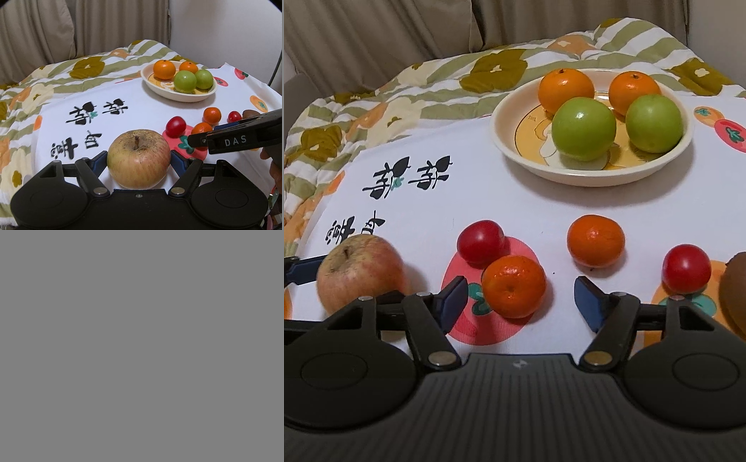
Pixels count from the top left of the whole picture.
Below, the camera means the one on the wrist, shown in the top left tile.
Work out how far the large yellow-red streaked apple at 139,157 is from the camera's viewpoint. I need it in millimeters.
It's roughly 113 mm from the lens.
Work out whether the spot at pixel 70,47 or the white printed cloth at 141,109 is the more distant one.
The spot at pixel 70,47, by depth.
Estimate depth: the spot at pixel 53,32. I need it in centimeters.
Looks like 70.9 cm.
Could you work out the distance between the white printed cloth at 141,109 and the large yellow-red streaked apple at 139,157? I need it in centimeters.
roughly 15.4 cm
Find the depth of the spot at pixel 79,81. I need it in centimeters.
Around 72.3 cm.
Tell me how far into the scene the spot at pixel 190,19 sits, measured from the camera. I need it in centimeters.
I'd say 86.0 cm.
